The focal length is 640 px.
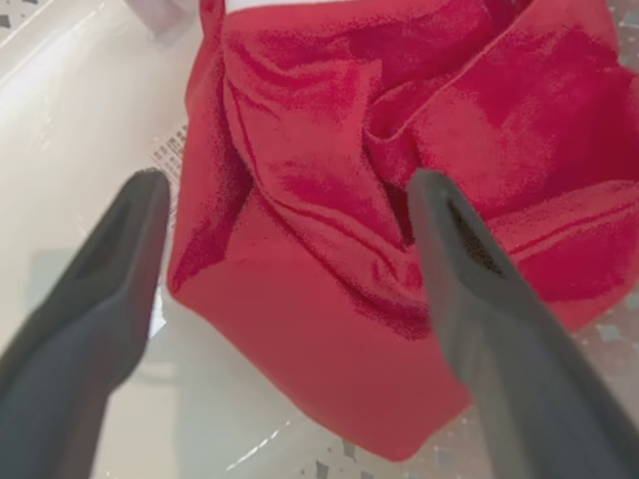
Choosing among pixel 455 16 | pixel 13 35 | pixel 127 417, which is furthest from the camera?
pixel 127 417

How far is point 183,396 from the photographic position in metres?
0.246

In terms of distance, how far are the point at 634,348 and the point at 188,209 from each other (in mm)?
120

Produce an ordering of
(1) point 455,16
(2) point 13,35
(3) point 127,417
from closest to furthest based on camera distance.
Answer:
(1) point 455,16 < (2) point 13,35 < (3) point 127,417

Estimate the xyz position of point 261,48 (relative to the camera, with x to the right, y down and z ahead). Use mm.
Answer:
(-14, -47, 151)

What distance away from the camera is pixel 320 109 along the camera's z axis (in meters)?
0.150

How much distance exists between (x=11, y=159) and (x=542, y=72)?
186 millimetres

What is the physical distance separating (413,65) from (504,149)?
0.106 ft

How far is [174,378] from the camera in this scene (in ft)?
0.809

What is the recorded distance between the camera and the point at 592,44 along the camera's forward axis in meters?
0.169

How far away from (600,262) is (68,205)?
0.181 metres

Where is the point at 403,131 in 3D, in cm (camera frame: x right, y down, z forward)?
(2.1, -2.7, 15.5)

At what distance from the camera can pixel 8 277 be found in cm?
23.5

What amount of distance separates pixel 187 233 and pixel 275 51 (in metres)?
0.050

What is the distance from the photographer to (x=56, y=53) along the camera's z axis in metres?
0.224

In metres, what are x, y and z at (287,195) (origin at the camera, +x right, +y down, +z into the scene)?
(-0.007, -0.011, 0.147)

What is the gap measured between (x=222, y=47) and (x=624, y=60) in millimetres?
132

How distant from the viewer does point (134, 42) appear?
0.227 meters

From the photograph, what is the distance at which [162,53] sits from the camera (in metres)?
0.229

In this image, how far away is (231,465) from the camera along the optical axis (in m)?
0.244

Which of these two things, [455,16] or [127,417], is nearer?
[455,16]

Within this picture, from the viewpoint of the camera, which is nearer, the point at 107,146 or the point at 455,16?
the point at 455,16

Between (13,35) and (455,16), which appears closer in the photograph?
(455,16)
